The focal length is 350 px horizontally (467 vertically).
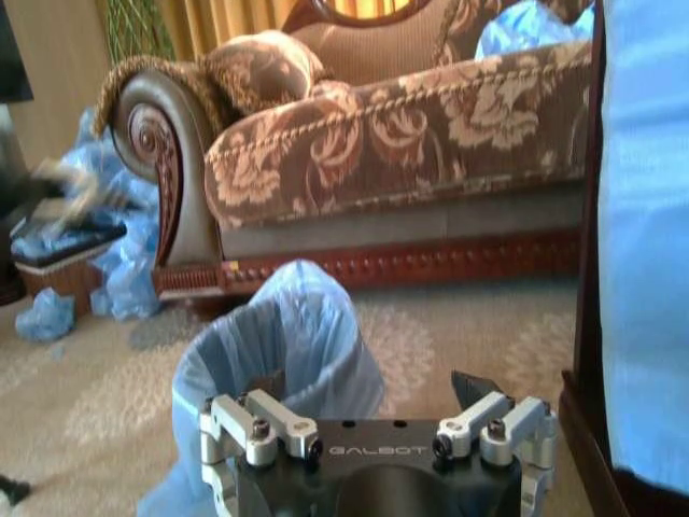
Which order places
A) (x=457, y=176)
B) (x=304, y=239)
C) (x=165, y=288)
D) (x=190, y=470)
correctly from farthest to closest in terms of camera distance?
(x=165, y=288) → (x=304, y=239) → (x=457, y=176) → (x=190, y=470)

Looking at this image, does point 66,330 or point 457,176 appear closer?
point 457,176

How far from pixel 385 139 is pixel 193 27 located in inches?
92.35

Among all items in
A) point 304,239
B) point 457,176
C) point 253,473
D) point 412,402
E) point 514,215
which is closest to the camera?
point 253,473

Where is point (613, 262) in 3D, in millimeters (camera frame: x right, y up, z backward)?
(154, 1, -202)

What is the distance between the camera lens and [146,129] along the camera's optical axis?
101.2cm

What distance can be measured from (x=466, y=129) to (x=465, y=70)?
10.8cm

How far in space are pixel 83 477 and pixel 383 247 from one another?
77.1cm

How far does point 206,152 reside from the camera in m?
1.007

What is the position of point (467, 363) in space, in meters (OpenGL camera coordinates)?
(0.267, -0.167, -0.780)

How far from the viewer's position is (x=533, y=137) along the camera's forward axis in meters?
0.747

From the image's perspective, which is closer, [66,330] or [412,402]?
[412,402]

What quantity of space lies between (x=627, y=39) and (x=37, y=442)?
1144 millimetres

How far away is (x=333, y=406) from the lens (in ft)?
1.150

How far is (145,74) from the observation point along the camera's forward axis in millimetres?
982

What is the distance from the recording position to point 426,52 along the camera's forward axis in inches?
60.44

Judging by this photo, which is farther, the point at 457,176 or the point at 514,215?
the point at 514,215

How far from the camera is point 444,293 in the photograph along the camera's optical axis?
1059mm

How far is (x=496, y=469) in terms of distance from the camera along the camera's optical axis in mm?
116

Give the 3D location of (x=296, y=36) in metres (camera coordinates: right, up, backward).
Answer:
(-0.253, 0.839, -1.712)

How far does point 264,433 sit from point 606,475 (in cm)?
49.9

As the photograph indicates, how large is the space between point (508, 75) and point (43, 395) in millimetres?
1347

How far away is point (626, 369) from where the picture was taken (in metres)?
0.215
